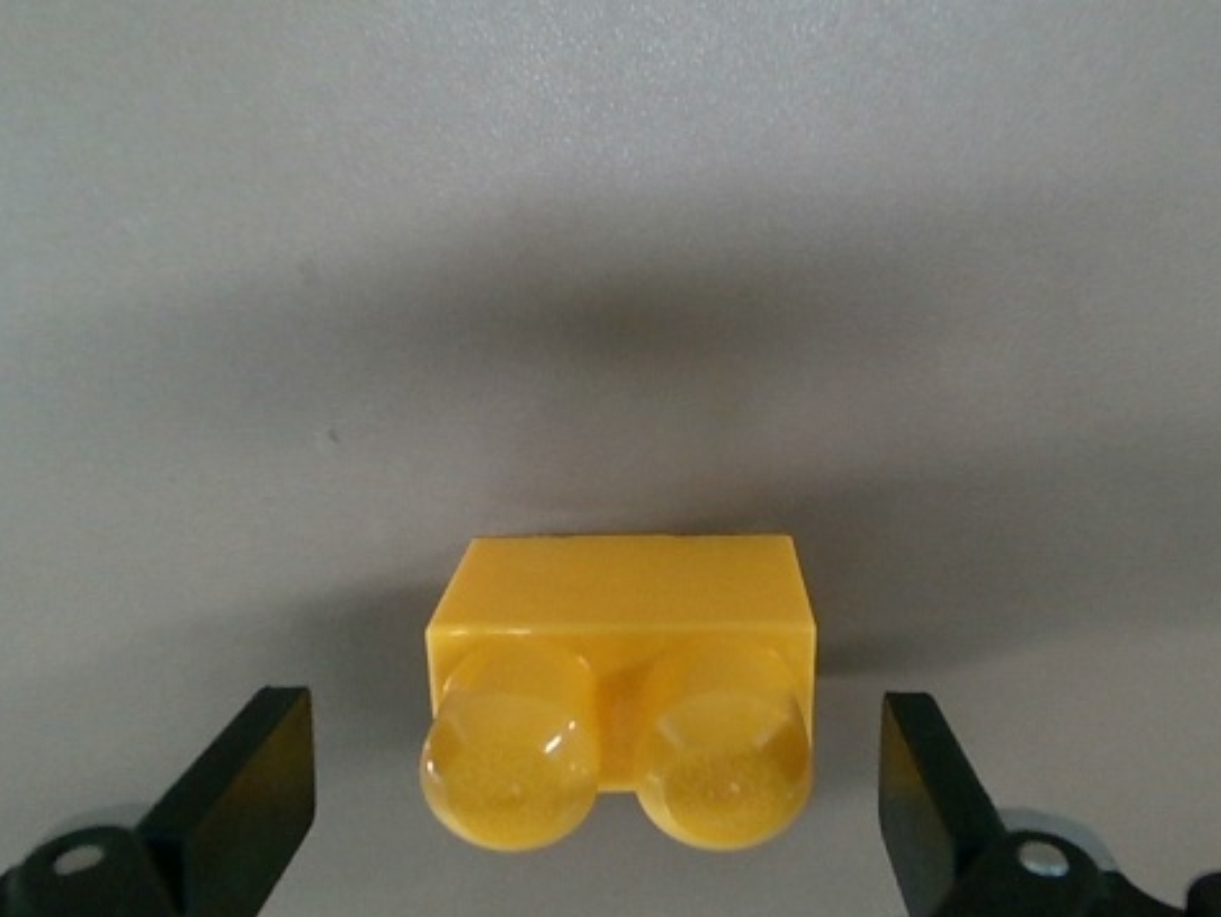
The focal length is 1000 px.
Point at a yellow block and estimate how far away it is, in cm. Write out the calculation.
Pixel: (598, 663)
Edge pixels: (618, 537), (618, 789)
Span in the image = 789 - 537 = 252 px
Physical span ~ 4.5 cm
Distance from the camera = focal length * physical span / span in the image = 1000 * 4.5 / 252 = 17.9 cm
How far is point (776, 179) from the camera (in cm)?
17.8
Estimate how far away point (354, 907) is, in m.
0.21
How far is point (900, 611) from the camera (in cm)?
19.6
